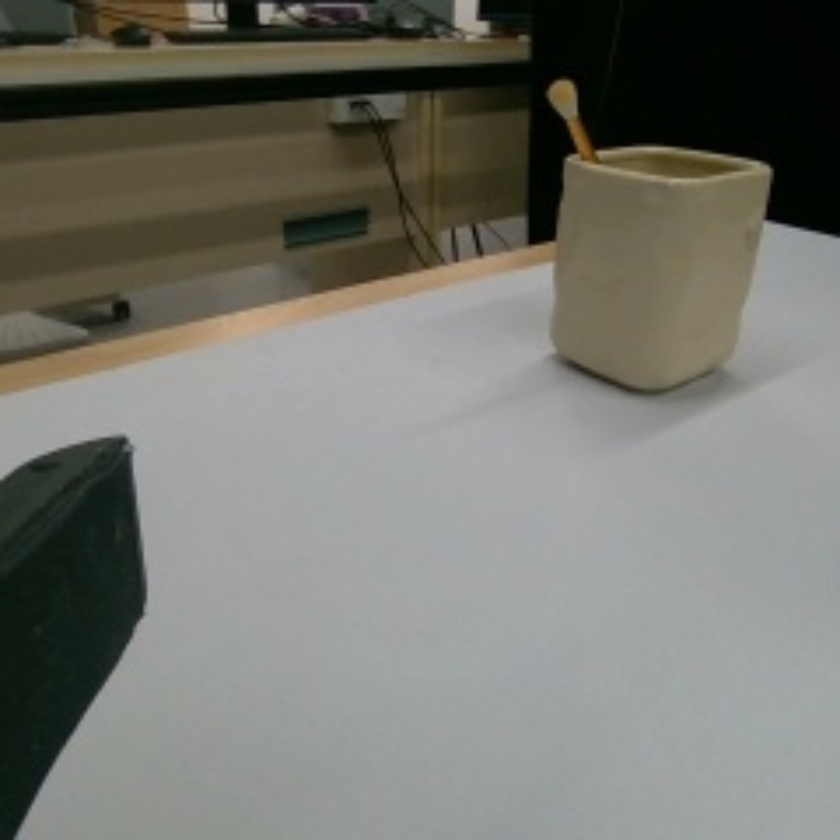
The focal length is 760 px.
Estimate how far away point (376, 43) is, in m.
1.45
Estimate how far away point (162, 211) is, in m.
1.43
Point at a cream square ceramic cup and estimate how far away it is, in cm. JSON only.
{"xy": [663, 204], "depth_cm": 33.7}
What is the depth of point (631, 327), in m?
0.37
